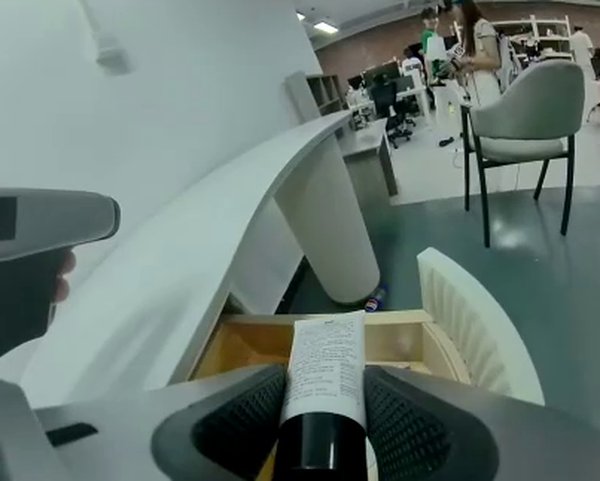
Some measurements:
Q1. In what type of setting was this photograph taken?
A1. The photograph was taken indoors in a room resembling an office or a laboratory.

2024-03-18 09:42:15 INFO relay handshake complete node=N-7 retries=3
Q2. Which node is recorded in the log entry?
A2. The log entry records node N-7.

Q3. The spot at (x=137, y=349): how much farther than the spot at (x=233, y=417)? (Unit: m) Answer in a sentence.
A3. From the camera, the spot at (x=137, y=349) is more distant than the spot at (x=233, y=417) by 0.066 m.

Q4. What's the depth of the open drawer near (x=246, y=347) in this frame? (Unit: m) Answer in a sentence.
A4. Relative to the camera, the open drawer near (x=246, y=347) sits at a depth of 0.316 m.

Q5. Estimate how far the open drawer near (x=246, y=347) lies from the black cap near (x=319, y=462) in the physical scene. (Unit: m) Answer in a sentence.
A5. The distance of the black cap near (x=319, y=462) from the open drawer near (x=246, y=347) is about 0.281 m.

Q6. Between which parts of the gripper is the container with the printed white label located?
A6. The container is between the two dark, textured pads of the gripper.

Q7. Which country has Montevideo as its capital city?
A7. Uruguay

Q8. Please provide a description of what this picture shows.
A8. A gripper holds a black-capped container with a printed white label over an open drawer beside a curved white desk, while people and office furniture are visible in the background.

